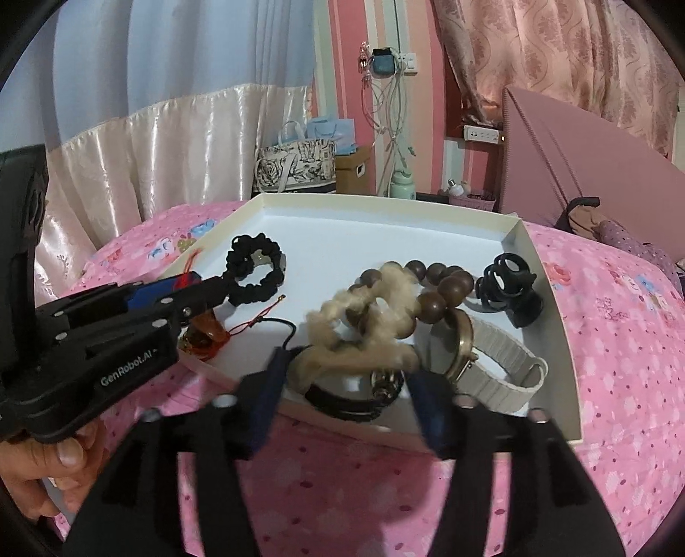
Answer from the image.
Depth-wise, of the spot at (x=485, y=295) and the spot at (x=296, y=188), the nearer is the spot at (x=485, y=295).
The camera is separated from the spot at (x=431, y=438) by 7 centimeters.
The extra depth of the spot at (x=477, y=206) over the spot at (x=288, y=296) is 70 centimeters.
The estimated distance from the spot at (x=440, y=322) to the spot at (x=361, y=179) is 93 centimeters.
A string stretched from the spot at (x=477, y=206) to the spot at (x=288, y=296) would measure 96 centimeters.
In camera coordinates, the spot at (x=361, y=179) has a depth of 97 centimeters.
